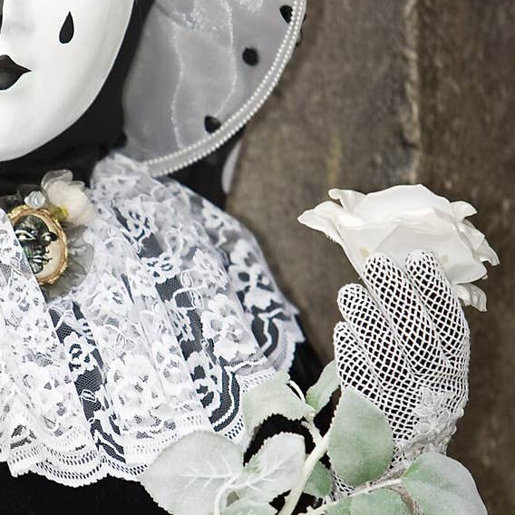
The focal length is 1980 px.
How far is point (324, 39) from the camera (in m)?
1.75
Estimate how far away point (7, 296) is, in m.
1.26
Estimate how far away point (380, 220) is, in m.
1.15
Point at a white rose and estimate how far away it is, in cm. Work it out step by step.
Position in the image: (408, 233)
Edge pixels: (307, 210), (496, 260)
Size in the image = sqrt((496 - 307)^2 + (260 - 210)^2) = 196 px
Real size ≈ 11.5 cm
Distance from the camera = focal length * real size / size in the image = 1980 * 11.5 / 196 = 116.2 cm
